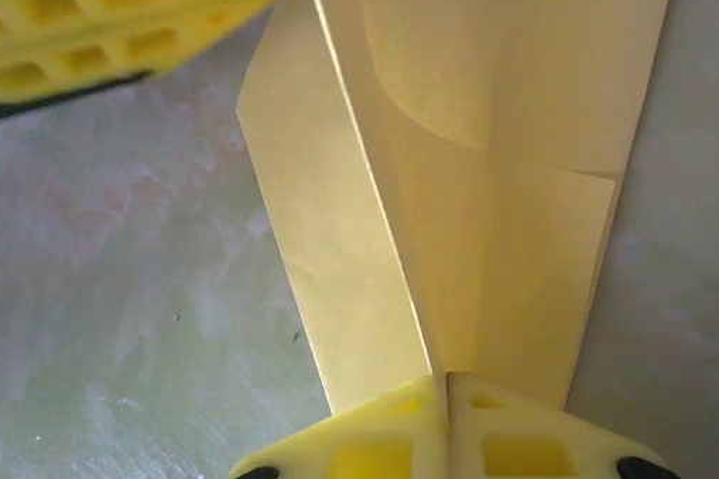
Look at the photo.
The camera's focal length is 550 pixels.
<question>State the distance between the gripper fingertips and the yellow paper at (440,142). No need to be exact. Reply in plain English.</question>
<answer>Distance from the fingertips to the yellow paper at (440,142): 0.05 metres.</answer>
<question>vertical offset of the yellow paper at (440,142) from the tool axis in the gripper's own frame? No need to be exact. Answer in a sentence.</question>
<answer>The gripper should go 0.03 metres up.</answer>
